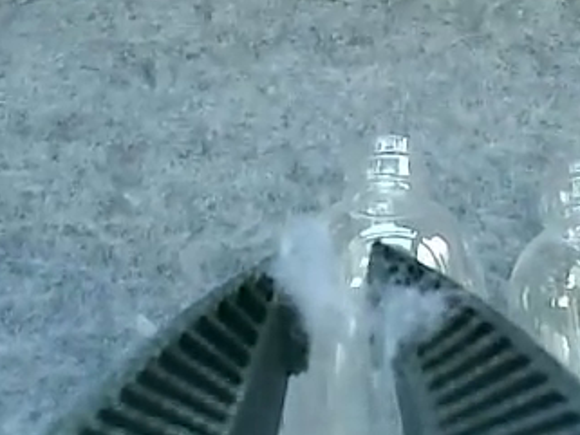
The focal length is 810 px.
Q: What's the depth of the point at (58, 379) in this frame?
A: It's roughly 17.7 cm from the lens.
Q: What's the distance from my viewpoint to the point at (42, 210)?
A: Close to 19.5 cm.
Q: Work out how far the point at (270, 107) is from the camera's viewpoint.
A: Maybe 21.3 cm.
